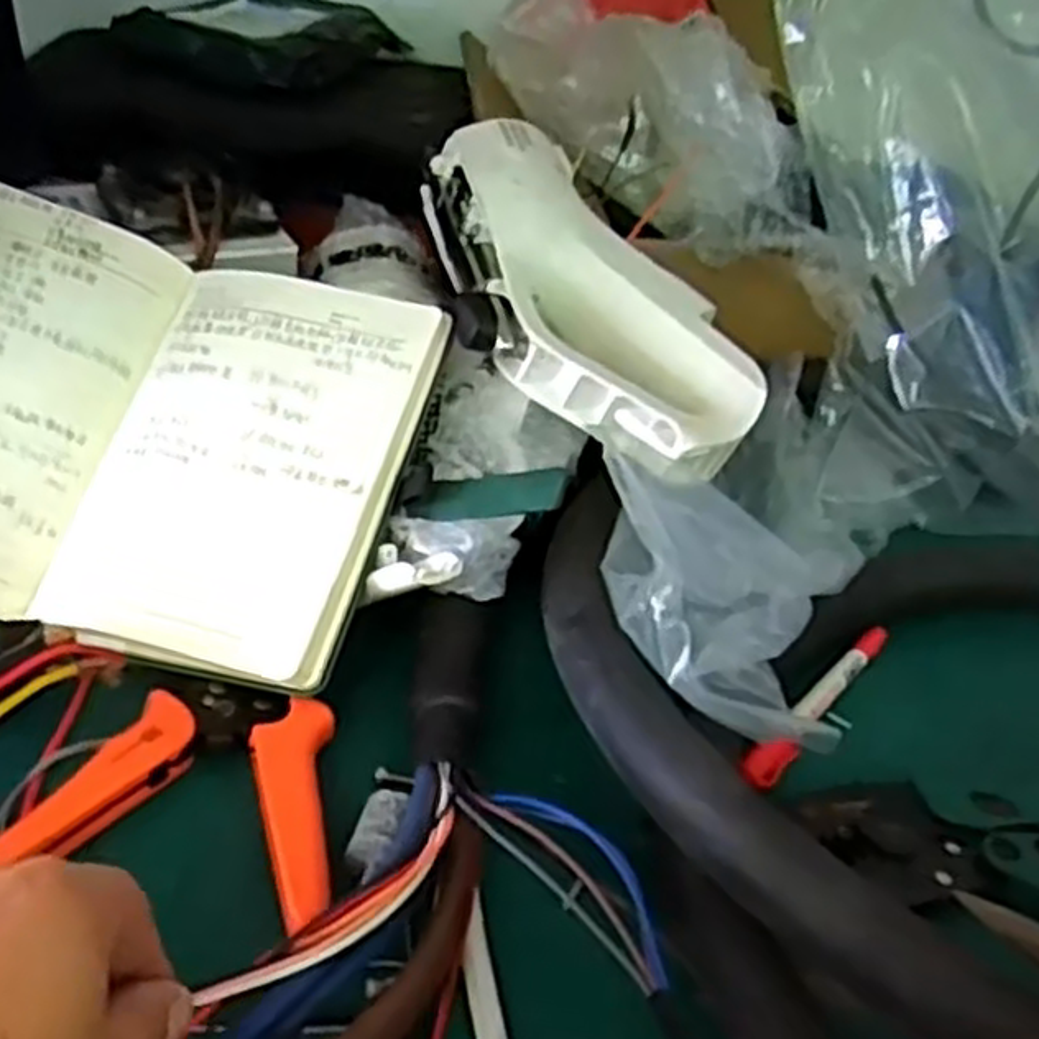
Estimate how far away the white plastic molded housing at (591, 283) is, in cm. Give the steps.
Edges: (432, 158), (725, 462)
Actual size: about 21.4 cm
Apparent size = sqrt((725 - 432)^2 + (462 - 158)^2) = 422 px
Focal length: about 1130 px
Depth = focal length * actual size / apparent size = 1130 * 21.4 / 422 = 57.3 cm
